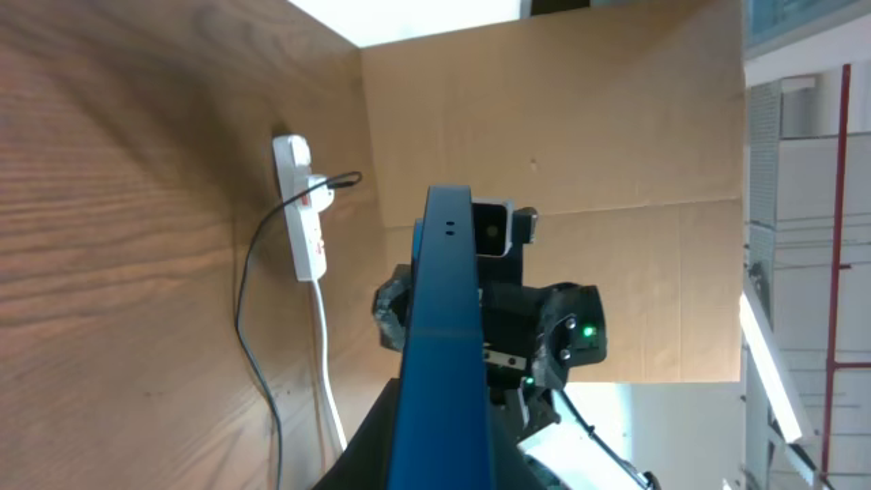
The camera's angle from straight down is 79 degrees.
